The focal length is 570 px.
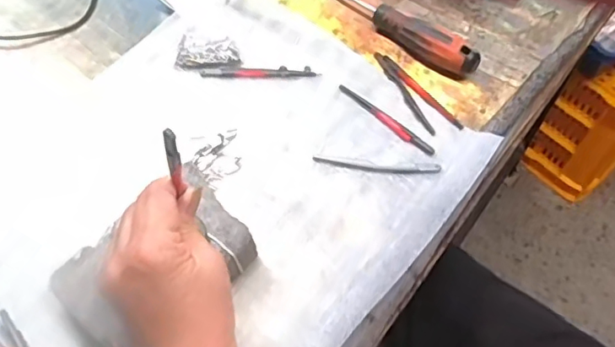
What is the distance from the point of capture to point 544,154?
3.453ft

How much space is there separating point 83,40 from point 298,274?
1.020 feet

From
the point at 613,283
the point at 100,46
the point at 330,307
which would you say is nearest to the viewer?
the point at 330,307

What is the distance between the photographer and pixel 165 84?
19.94 inches

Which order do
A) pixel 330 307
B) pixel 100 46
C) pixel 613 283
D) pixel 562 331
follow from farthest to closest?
pixel 613 283 > pixel 100 46 > pixel 562 331 > pixel 330 307

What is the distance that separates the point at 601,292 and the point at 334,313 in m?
0.80

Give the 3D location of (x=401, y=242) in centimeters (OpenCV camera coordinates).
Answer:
(6.9, 5.1, 41.5)

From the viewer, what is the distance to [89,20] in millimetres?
550

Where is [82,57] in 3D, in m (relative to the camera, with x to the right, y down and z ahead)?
(-0.208, -0.107, 0.523)

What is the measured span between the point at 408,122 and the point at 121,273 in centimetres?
29.0

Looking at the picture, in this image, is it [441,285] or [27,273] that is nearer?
[27,273]

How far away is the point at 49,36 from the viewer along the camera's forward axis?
54.2 centimetres

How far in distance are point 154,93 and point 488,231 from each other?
28.12 inches

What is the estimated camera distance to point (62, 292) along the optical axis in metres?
0.37

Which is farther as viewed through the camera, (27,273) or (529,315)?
(529,315)

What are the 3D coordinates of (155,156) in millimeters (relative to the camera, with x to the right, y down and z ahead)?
(-126, -14, 470)

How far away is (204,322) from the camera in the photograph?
0.956 ft

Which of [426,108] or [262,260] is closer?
[262,260]

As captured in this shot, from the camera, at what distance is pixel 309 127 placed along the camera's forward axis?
0.49 metres

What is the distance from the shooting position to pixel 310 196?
0.45 metres

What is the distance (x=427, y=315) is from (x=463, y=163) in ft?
0.43

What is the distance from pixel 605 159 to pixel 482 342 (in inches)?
26.97

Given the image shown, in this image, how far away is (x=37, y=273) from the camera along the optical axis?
16.33 inches
